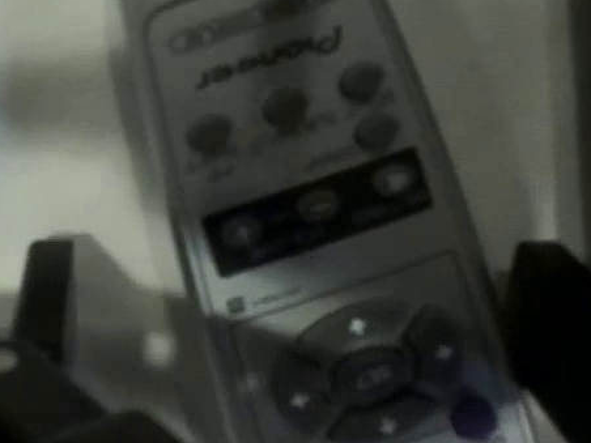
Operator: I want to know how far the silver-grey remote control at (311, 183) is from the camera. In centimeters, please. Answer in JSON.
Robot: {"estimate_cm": 15.7}
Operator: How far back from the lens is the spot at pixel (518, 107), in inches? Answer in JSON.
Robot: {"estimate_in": 7.0}
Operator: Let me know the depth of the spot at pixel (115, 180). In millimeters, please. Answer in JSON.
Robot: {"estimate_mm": 163}
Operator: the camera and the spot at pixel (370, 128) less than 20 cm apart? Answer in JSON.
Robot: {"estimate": true}
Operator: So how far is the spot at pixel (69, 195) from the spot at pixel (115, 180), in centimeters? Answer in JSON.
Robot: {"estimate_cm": 0.8}
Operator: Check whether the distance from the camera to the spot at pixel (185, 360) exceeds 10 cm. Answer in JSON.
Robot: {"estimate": true}
